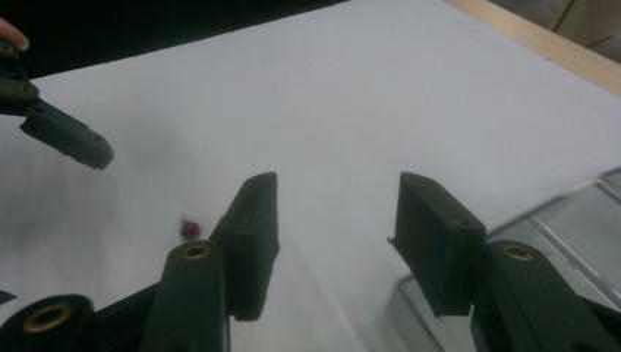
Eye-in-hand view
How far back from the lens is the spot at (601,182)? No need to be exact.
about 20 cm

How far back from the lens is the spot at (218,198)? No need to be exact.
about 21 cm

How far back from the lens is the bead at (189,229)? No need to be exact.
about 19 cm

